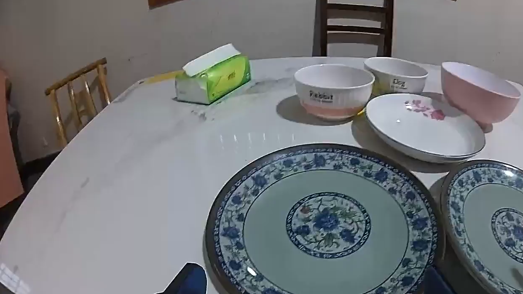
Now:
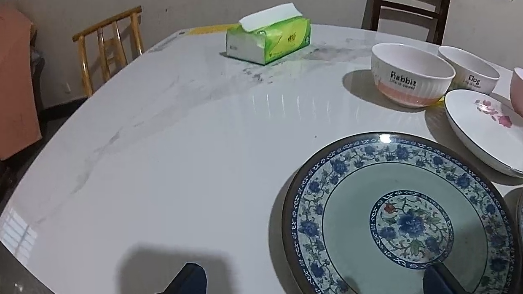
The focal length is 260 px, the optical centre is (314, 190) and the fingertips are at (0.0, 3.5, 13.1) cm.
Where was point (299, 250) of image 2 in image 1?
[220, 250]
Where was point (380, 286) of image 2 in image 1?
[293, 275]
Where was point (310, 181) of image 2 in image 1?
[233, 195]
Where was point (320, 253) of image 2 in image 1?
[239, 252]
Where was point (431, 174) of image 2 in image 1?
[348, 175]
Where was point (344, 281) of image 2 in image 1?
[259, 273]
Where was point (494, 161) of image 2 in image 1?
[416, 152]
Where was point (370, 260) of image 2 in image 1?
[285, 255]
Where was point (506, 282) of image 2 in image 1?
[428, 260]
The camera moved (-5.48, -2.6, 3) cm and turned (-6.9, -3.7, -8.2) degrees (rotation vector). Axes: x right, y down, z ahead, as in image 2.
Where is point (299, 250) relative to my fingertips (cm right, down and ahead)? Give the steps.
Same point in image 1: (220, 250)
Lens distortion: too large to triangulate
Estimated depth ≈ 16.4 cm
Right of the camera = (x − centre x) × depth / focal length = (299 − 314) × 16.4 / 260 = -0.9 cm
Down from the camera = (y − centre y) × depth / focal length = (250 − 190) × 16.4 / 260 = 3.8 cm
From the fingertips = (right, down, depth) − fingertips = (-0.9, 3.8, 16.4) − (0.0, 3.5, 13.1) = (-0.9, 0.3, 3.3) cm
If I closed now, would that point be between the fingertips? no
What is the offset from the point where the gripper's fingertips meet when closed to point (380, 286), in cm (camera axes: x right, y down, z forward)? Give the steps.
Same point in image 1: (293, 275)
Lens distortion: too large to triangulate
Estimated depth ≈ 16.3 cm
Right of the camera ≈ 4.4 cm
Down from the camera ≈ 6.5 cm
From the fingertips = (right, down, depth) − fingertips = (4.4, 6.5, 16.3) − (0.0, 3.5, 13.1) = (4.4, 3.0, 3.2) cm
If I closed now, would that point be between the fingertips? no
